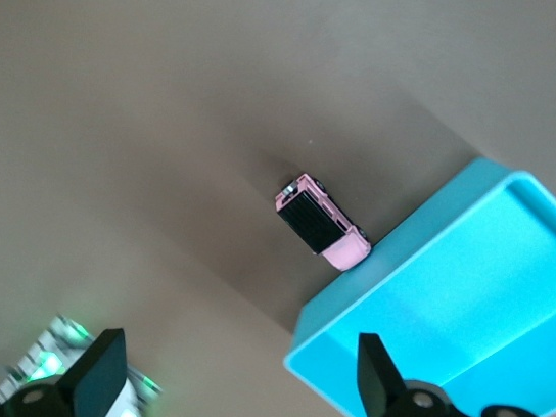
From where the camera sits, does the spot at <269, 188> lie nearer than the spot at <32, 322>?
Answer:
yes
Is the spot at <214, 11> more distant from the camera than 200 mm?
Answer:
yes
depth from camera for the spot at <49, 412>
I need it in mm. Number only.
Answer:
100
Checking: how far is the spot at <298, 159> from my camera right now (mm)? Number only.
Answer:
471
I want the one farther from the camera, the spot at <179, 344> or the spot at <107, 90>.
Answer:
spot at <179, 344>
